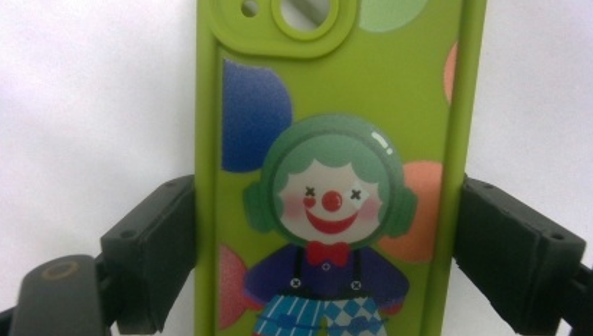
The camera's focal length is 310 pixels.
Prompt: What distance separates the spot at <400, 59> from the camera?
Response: about 3 inches

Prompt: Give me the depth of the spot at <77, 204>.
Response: about 4 inches

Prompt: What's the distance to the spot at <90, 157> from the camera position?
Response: about 4 inches

